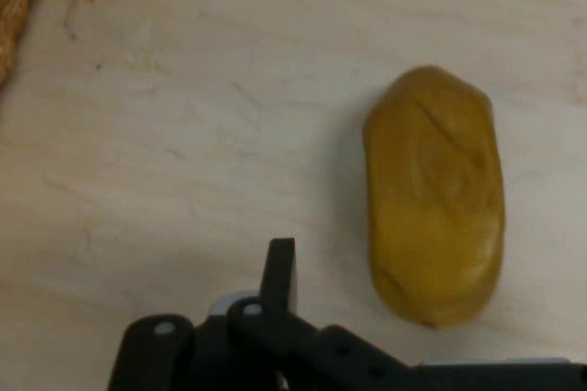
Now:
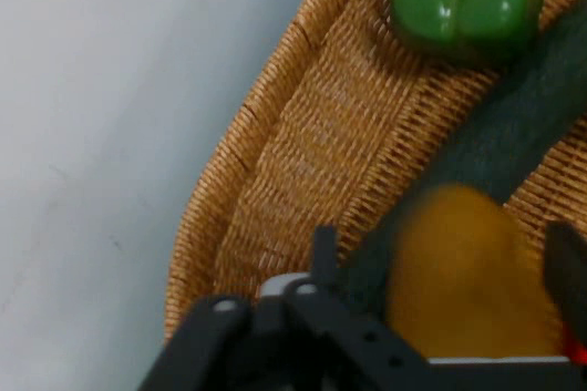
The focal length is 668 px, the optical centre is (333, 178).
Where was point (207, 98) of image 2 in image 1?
out of view
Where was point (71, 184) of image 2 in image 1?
out of view
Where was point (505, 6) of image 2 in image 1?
out of view
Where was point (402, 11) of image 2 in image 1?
out of view
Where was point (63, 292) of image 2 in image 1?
out of view
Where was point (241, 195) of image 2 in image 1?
out of view
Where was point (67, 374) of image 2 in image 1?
out of view
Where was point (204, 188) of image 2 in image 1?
out of view
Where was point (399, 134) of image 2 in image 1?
out of view
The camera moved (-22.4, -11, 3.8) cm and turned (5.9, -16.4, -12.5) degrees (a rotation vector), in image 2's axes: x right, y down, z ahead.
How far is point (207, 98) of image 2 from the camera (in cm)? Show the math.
In image 1: out of view, so can't triangulate
Depth by eye: about 49.9 cm
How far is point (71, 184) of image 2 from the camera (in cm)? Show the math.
In image 1: out of view, so can't triangulate
Depth by eye: about 39.8 cm
